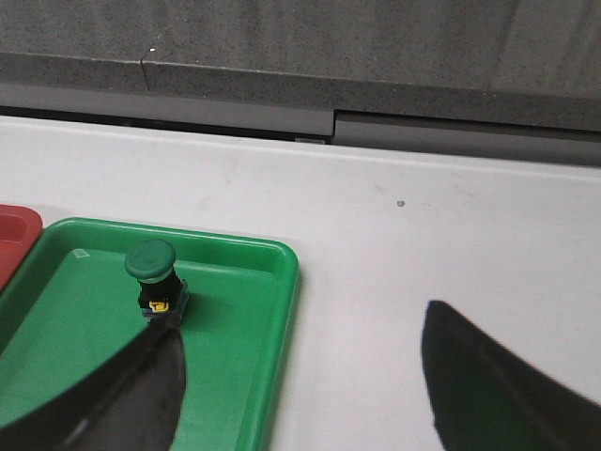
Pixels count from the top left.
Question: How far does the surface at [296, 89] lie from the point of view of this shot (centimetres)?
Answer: 52.7

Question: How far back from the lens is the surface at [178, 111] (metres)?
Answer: 0.591

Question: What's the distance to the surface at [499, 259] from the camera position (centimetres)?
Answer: 46.2

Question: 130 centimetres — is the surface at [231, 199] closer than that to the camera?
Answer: Yep.

